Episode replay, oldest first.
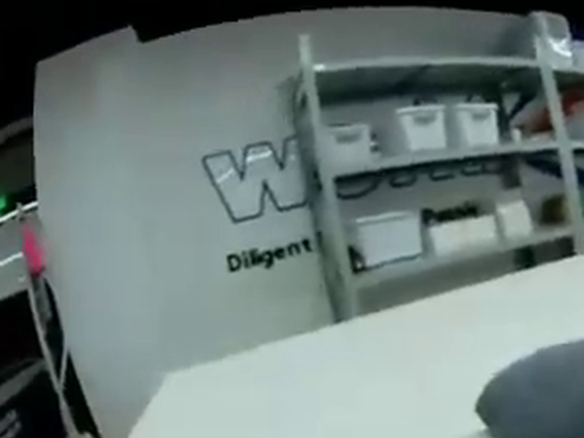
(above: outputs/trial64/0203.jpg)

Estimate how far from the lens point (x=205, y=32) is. Approx. 270 centimetres
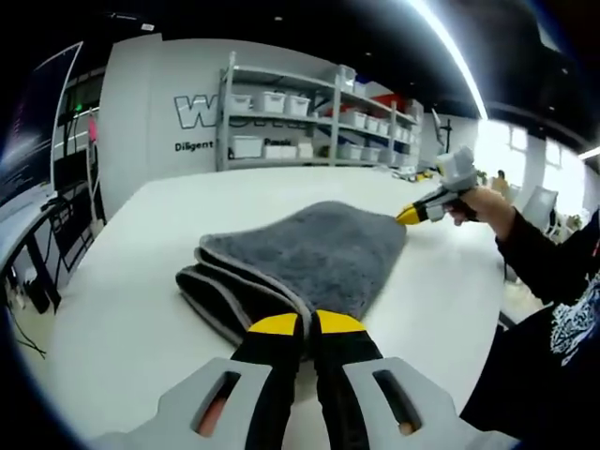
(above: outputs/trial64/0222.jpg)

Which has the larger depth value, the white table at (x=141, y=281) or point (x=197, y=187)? Point (x=197, y=187)
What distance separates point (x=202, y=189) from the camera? Approx. 63 centimetres
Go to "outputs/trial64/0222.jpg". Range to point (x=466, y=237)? Approx. 37 centimetres
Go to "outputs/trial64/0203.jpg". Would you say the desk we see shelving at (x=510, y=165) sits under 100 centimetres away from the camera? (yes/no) No
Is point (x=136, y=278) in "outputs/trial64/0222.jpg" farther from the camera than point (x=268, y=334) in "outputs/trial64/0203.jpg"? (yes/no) No
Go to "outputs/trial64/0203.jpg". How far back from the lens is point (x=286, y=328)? Approx. 255 centimetres
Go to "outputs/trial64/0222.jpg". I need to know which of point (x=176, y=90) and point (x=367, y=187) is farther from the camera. Point (x=176, y=90)
